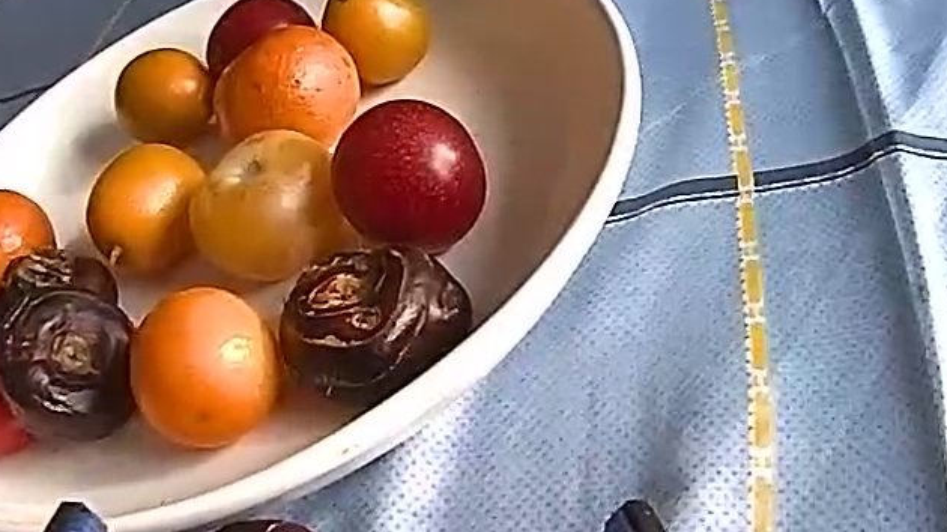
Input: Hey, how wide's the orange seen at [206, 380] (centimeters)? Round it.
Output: 3 centimeters.
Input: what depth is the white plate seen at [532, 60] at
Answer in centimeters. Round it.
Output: 27 centimeters.
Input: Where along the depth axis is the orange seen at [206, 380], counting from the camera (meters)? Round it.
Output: 0.20 meters.
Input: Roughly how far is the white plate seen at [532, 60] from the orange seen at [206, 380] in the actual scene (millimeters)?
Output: 143 millimeters.
